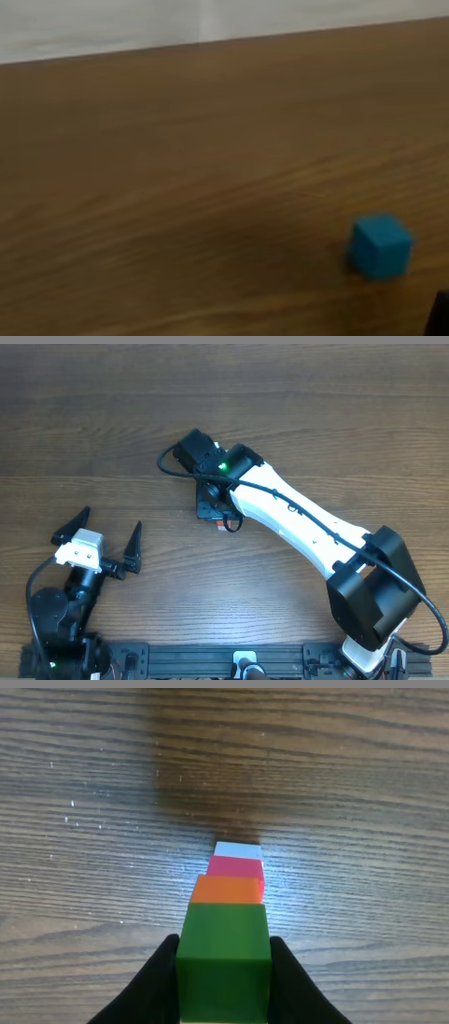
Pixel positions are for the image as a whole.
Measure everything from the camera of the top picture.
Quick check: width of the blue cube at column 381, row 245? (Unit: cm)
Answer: 3.7 centimeters.
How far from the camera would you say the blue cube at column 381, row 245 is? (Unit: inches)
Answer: 13.4 inches.
